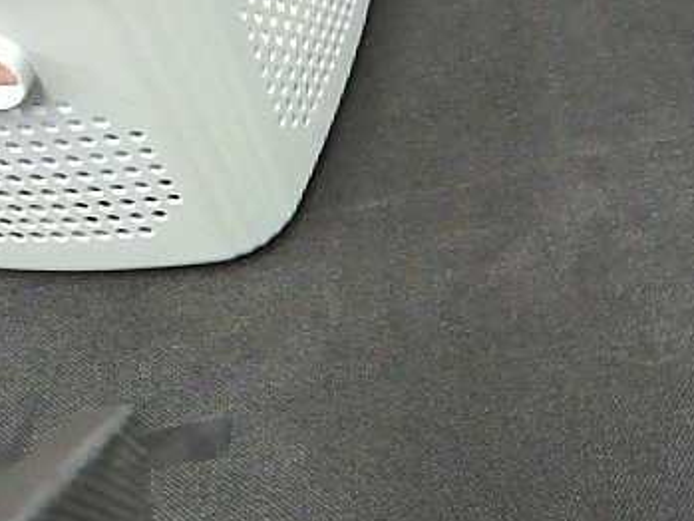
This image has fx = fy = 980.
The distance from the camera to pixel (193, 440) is 0.414 m.
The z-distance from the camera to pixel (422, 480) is 0.383 m.
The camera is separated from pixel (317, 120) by 0.472 m.
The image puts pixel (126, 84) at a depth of 0.366 m.
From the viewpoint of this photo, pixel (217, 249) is 0.451 m away.
